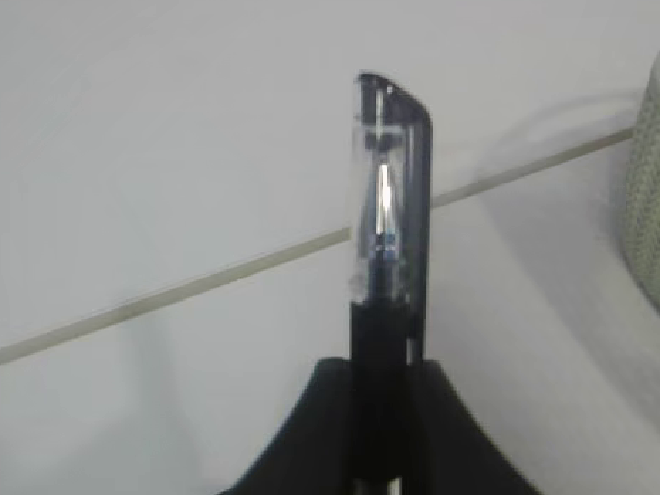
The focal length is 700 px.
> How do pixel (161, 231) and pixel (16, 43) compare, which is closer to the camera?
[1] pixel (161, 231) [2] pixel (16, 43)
1
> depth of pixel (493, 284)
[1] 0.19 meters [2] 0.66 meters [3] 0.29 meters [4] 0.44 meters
3
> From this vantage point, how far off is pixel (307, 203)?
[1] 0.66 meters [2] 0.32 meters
2
